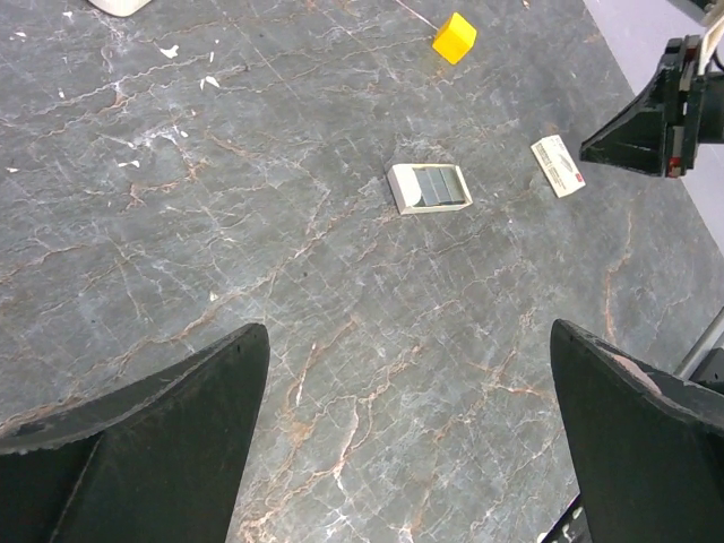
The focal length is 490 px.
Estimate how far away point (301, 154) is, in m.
0.295
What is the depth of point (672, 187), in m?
0.628
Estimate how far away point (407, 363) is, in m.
0.288
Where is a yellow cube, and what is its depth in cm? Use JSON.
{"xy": [454, 37], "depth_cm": 40.3}
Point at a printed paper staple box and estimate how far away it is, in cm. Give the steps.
Pixel: (558, 166)
Edge pixels: (543, 138), (573, 193)
Size in pixels = √((573 − 543)² + (193 − 138)²) = 63 px
Physical size ≈ 5.6 cm
Depth = focal length × physical size ÷ size in pixels = 490 × 5.6 ÷ 63 = 43.6 cm
